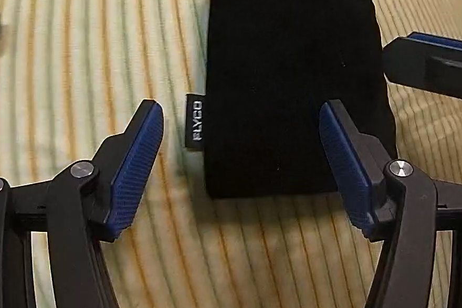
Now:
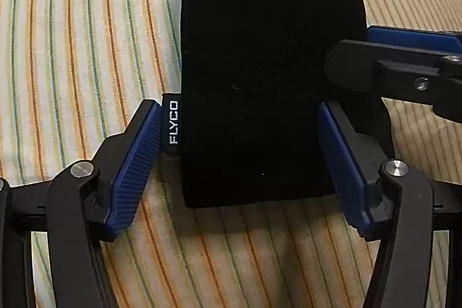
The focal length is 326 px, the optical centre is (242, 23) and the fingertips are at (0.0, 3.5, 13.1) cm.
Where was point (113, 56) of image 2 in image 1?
[144, 58]
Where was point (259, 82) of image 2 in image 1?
[279, 87]
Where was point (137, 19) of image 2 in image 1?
[167, 25]
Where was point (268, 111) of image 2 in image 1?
[286, 113]
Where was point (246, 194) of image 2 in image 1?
[260, 188]
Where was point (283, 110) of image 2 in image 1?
[299, 114]
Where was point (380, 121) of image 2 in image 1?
[384, 125]
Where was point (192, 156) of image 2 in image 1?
[213, 151]
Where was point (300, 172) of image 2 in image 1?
[311, 170]
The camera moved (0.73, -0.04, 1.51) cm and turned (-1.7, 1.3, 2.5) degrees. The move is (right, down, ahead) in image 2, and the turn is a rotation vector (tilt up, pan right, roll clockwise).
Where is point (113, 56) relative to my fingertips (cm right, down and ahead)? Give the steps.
Match in image 1: (144, 58)
Lens distortion: too large to triangulate
Estimated depth ~ 13.3 cm
Right of the camera ~ -5.6 cm
Down from the camera ~ 1.4 cm
From the fingertips = (right, down, depth) - fingertips = (-5.6, 1.4, 13.3) - (0.0, 3.5, 13.1) = (-5.6, -2.1, 0.2) cm
Between the fingers? no
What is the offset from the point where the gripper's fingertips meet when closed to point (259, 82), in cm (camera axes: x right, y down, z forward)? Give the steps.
Match in image 1: (279, 87)
Lens distortion: small
Corrected for the turn = (279, 87) rotated by (1.7, -1.3, -2.5) degrees = (274, 75)
Disparity in x = 274 - 259 = 15 px
Pixels from centre = 274 - 242 = 32 px
Depth = (focal length * move right - pixels from centre * move ahead) / disparity = (326 * 0.73 - 32 * 1.51) / 15 = (237.98 - 48.32) / 15 = 189.66 / 15 = 12.6 cm
Right of the camera = (x - centre x) * depth / focal length = (259 - 242) * 12.6 / 326 = 0.7 cm
Down from the camera = (y - centre y) * depth / focal length = (82 - 23) * 12.6 / 326 = 2.3 cm
From the fingertips = (right, down, depth) - fingertips = (0.7, 2.3, 12.6) - (0.0, 3.5, 13.1) = (0.7, -1.2, -0.5) cm
Between the fingers? maybe
